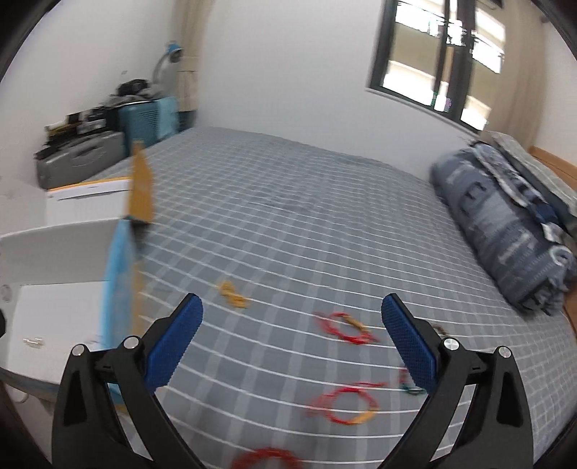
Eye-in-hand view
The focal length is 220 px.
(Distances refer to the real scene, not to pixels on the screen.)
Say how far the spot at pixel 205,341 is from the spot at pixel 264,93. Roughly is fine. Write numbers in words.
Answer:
one hundred nineteen centimetres
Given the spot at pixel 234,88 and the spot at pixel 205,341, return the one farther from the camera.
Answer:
the spot at pixel 234,88
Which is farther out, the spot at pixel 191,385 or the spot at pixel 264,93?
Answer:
the spot at pixel 264,93
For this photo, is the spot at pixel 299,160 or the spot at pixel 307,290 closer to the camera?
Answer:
the spot at pixel 307,290
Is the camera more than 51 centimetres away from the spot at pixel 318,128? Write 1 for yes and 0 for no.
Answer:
1
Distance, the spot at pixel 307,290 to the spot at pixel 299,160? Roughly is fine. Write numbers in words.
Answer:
seventy-four centimetres
